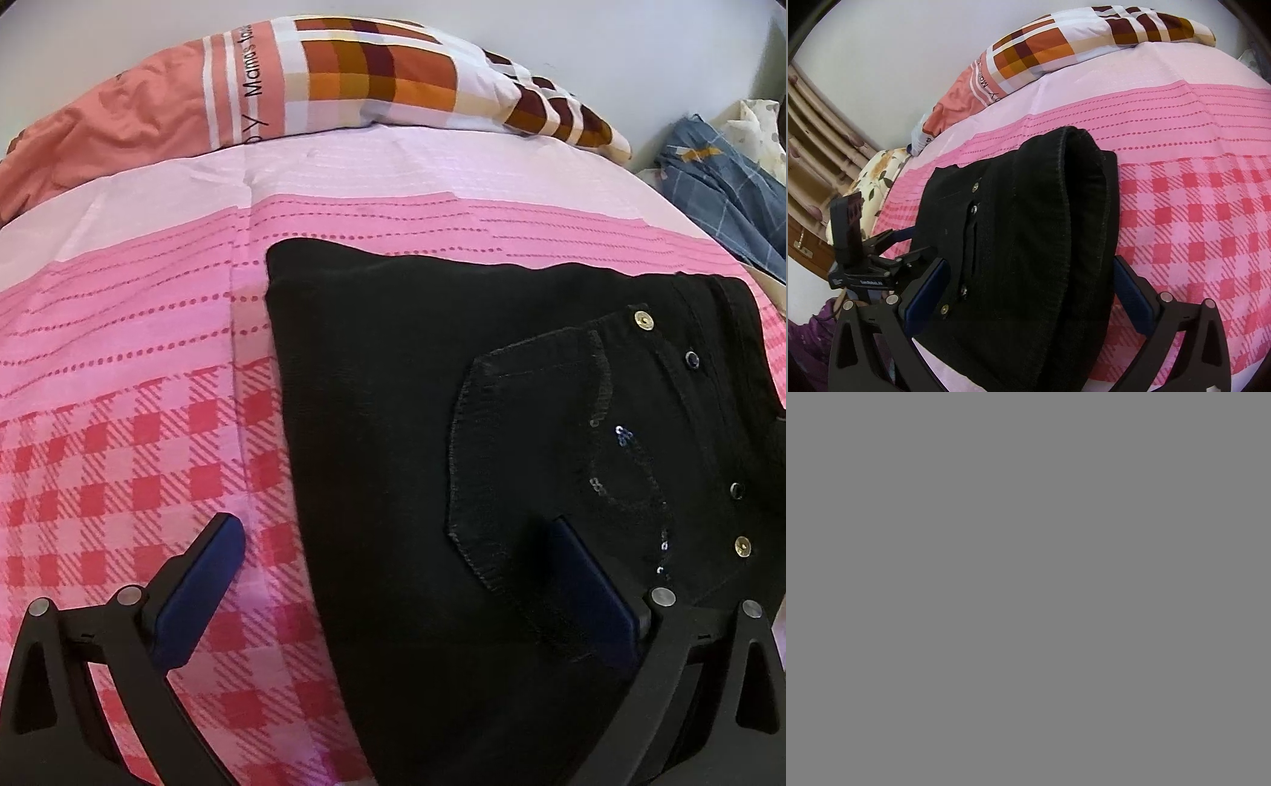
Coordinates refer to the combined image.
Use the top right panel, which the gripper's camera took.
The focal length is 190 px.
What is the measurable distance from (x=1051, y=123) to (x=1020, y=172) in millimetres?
156

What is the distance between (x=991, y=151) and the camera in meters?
0.270

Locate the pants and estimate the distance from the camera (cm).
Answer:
(1029,241), 9.3 cm

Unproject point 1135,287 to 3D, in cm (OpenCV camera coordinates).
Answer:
(5.1, 4.0, 7.2)

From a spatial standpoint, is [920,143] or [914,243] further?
[920,143]

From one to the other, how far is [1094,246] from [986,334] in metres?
0.086

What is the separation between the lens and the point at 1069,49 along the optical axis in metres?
0.278

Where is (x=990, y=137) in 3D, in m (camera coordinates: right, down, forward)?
(-0.067, -0.116, 0.304)

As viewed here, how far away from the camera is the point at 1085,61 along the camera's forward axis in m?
0.295

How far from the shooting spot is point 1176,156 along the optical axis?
0.371 feet

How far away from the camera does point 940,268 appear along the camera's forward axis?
90mm

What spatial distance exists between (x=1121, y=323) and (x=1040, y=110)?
28.4 cm

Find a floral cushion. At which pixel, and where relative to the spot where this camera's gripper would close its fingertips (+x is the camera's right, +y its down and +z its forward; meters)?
(879, 172), offset (-0.677, -0.180, 0.498)

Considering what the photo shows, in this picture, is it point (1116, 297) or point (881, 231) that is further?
point (881, 231)

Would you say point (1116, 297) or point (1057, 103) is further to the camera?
point (1057, 103)

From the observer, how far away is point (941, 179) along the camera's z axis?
8.65 inches

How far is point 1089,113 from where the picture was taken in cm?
19.8

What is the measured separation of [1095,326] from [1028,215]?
0.075 metres

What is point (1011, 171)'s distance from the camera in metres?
0.116
